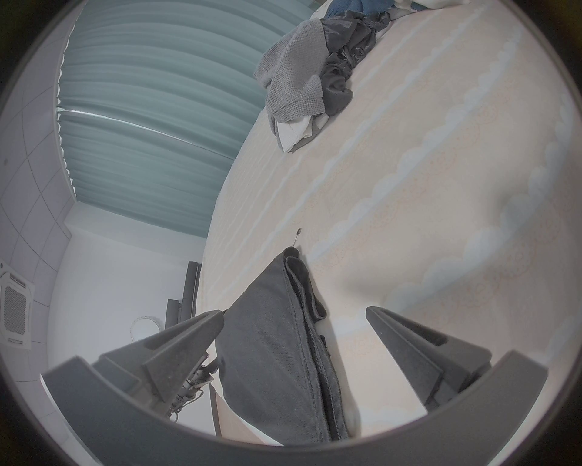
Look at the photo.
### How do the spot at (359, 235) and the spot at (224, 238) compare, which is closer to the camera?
the spot at (359, 235)

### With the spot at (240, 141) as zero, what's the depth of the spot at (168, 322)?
29.2 centimetres

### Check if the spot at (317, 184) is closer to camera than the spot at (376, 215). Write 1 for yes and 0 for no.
0

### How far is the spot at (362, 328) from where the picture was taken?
9.9 centimetres

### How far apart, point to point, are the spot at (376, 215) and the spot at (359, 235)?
2.1 centimetres

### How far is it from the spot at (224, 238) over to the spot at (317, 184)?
49.1 centimetres

